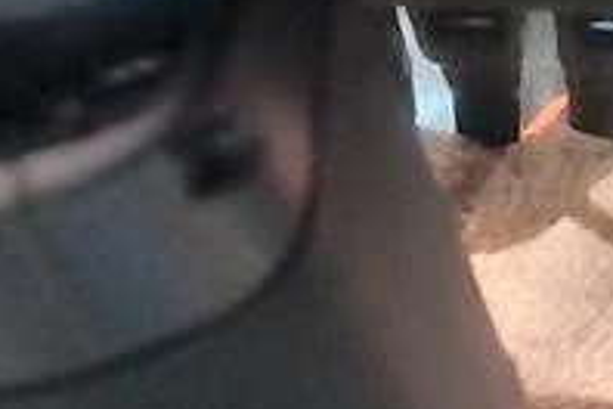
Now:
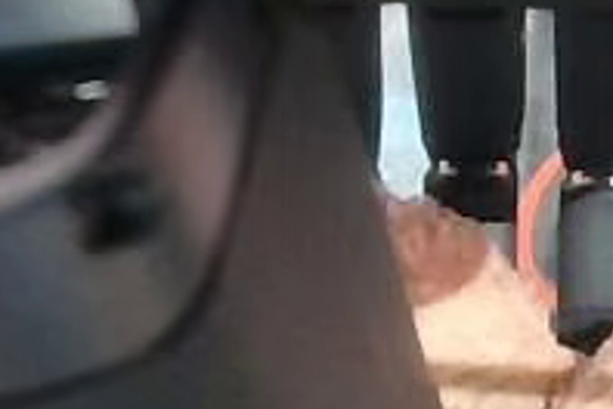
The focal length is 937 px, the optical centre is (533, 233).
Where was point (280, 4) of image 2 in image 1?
on the gripper
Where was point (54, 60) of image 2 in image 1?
on the gripper
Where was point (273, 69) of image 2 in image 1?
on the gripper
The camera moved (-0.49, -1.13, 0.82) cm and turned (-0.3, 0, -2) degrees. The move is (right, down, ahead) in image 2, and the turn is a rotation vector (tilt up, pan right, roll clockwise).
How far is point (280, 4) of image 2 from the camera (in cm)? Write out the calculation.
Same point in image 1: it moves with the camera, so can't triangulate
Depth ~ 6.0 cm
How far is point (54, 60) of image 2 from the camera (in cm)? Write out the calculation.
Same point in image 1: it moves with the camera, so can't triangulate
Depth ~ 5.4 cm
